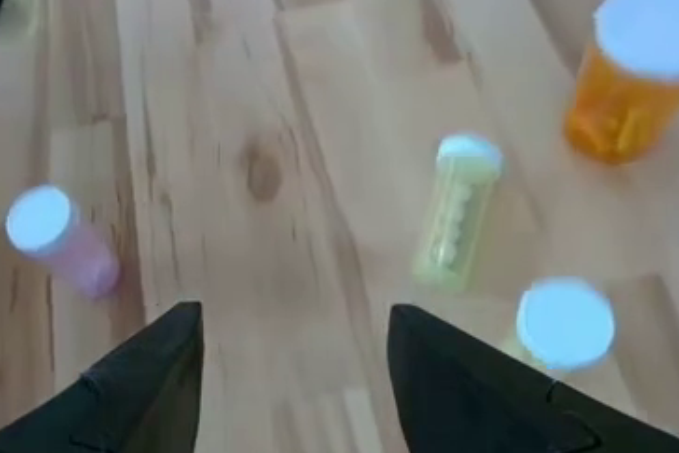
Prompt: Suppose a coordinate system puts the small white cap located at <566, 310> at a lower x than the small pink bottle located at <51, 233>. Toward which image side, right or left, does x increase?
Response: left

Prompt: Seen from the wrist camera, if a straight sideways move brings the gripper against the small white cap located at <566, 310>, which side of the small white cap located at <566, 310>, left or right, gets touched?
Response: left

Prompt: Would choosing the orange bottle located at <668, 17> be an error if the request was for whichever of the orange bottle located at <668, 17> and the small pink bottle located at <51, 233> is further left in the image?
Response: yes

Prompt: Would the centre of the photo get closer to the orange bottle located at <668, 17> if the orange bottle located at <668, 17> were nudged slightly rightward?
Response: no

